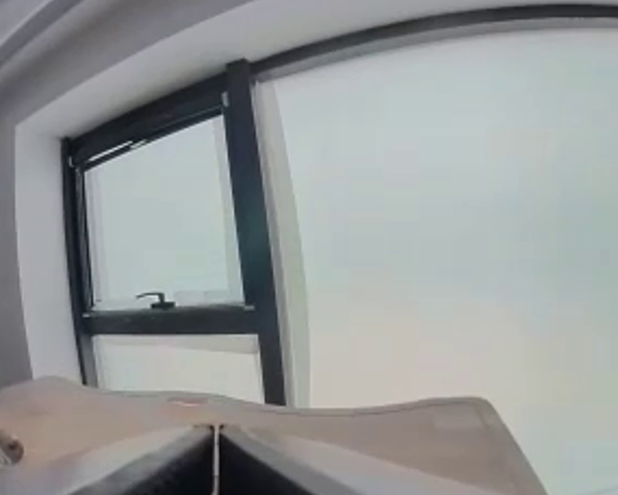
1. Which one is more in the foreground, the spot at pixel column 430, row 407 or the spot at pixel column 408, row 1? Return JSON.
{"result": "spot at pixel column 430, row 407"}
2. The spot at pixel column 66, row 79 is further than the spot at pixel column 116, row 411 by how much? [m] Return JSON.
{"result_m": 0.286}
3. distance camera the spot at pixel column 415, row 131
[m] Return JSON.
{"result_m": 1.052}
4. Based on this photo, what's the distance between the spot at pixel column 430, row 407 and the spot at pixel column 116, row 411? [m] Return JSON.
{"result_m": 0.726}
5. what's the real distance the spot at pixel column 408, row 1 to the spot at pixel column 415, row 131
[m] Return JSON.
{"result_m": 0.403}
